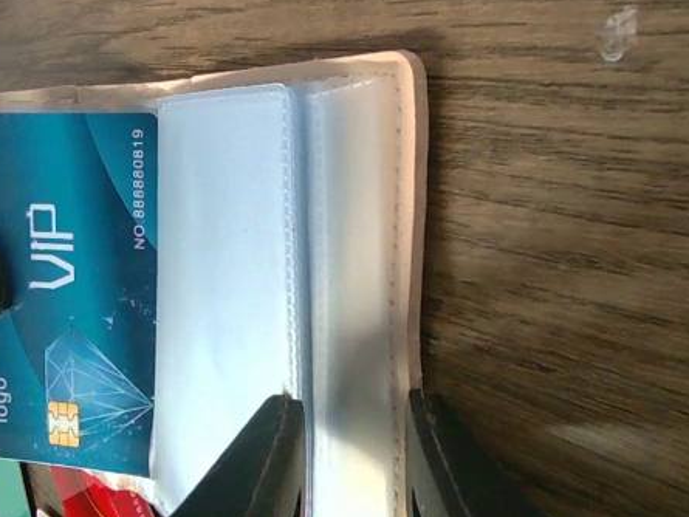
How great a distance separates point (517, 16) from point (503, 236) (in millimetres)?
31

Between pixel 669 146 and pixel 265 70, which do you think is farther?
pixel 265 70

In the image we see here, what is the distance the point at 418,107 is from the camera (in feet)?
0.29

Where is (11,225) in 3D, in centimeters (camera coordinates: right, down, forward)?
(-7.8, -0.8, 14.1)

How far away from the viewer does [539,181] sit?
0.08 m

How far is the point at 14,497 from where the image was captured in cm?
22.9

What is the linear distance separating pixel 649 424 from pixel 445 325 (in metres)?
0.03

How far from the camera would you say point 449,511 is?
67 millimetres

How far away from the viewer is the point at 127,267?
13.6cm

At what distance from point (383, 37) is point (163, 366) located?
85 millimetres

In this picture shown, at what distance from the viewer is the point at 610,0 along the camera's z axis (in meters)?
0.07

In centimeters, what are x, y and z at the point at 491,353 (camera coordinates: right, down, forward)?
(2.2, 1.4, 9.1)

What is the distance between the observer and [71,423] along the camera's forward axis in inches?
5.75

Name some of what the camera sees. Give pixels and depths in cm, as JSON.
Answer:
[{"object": "blue VIP card", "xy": [62, 274], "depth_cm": 14.0}]

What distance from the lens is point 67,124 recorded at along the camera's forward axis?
13.4 centimetres

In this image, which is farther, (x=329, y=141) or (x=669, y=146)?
(x=329, y=141)

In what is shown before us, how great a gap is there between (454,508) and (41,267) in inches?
4.51

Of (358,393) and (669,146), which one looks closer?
(669,146)
